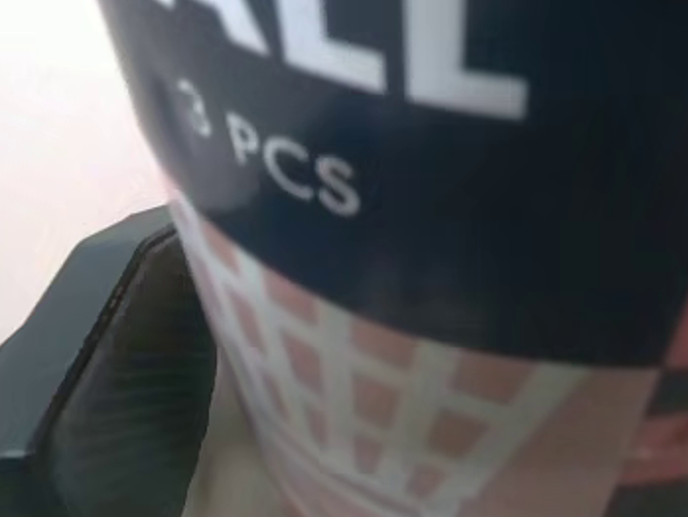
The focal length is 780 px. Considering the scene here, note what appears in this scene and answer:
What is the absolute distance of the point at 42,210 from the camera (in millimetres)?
114

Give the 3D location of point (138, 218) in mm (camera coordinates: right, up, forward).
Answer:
(-20, 4, 81)

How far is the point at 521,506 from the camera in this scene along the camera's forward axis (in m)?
0.059

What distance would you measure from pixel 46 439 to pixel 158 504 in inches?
0.64

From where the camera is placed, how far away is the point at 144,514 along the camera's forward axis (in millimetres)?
71

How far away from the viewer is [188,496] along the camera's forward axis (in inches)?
3.34

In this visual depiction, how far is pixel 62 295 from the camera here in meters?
0.069

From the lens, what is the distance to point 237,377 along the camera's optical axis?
0.068m

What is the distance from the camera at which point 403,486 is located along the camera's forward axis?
0.061m

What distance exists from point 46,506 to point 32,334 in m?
0.014

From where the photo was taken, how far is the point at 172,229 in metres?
0.077

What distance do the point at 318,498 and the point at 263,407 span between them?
1.0 cm

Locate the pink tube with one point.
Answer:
(564, 109)

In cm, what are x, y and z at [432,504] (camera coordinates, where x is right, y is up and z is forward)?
(0.7, -1.9, 6.1)

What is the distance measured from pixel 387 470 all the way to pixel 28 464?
2.6cm
